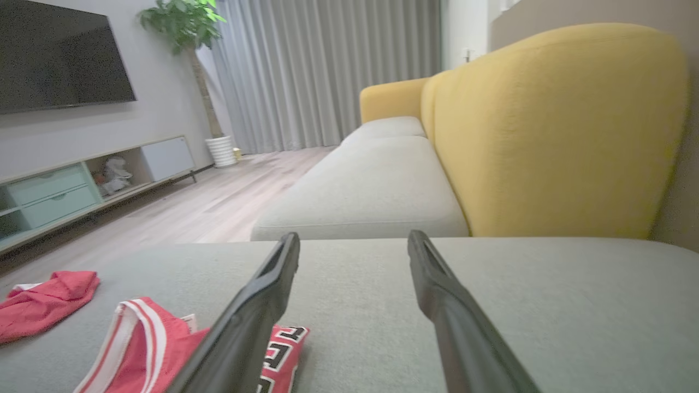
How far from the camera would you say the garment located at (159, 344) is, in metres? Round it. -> I'd say 0.24 m.
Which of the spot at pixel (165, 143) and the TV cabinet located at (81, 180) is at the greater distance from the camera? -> The spot at pixel (165, 143).
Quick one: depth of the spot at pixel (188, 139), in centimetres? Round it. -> 322 cm, roughly.
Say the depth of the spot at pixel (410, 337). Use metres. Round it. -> The camera is 0.27 m from the spot at pixel (410, 337).
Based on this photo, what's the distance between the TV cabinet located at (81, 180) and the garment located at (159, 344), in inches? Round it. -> Somewhere around 94 in.
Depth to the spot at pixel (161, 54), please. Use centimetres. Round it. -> 287 cm.
